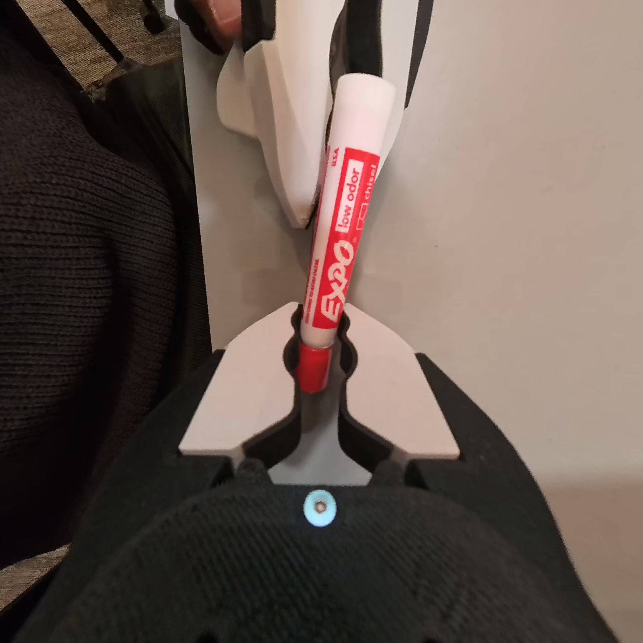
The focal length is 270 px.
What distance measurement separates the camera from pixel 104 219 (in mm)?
168

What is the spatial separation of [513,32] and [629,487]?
0.269m

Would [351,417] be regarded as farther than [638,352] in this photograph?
No

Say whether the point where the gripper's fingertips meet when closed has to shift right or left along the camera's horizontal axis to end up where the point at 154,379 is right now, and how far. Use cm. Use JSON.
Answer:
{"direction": "left", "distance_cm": 12.1}

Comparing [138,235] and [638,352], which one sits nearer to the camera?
[638,352]

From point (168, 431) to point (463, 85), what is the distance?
9.11 inches

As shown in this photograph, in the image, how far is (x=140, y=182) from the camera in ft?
0.609

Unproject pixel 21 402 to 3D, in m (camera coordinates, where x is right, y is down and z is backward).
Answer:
(-0.167, 0.045, -0.150)

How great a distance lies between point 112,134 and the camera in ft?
0.683

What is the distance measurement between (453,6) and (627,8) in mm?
96

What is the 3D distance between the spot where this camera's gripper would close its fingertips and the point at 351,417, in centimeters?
8.1

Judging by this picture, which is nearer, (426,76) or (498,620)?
(498,620)

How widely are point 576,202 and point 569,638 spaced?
0.648 ft

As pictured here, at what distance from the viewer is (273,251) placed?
173 millimetres

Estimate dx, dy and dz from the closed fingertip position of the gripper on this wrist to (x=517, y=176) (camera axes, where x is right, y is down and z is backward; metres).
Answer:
(0.116, -0.078, -0.013)

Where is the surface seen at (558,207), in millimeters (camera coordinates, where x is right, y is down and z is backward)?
(137, -66, -156)

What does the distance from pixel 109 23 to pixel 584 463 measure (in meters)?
1.685

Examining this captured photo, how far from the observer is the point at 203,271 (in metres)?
0.219

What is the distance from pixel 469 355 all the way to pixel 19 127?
0.288 meters

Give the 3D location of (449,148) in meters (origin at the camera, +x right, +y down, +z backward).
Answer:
(0.078, -0.105, -0.163)

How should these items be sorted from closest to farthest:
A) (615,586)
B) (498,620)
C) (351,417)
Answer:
(498,620), (351,417), (615,586)

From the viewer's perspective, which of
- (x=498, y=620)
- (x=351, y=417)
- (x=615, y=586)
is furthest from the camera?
(x=615, y=586)

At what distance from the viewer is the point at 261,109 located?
92mm

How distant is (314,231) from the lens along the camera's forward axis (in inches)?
4.11

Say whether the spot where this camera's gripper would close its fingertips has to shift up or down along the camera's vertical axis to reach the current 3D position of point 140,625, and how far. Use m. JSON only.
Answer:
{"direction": "down", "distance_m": 0.049}

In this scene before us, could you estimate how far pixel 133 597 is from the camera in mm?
40

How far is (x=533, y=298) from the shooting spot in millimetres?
156
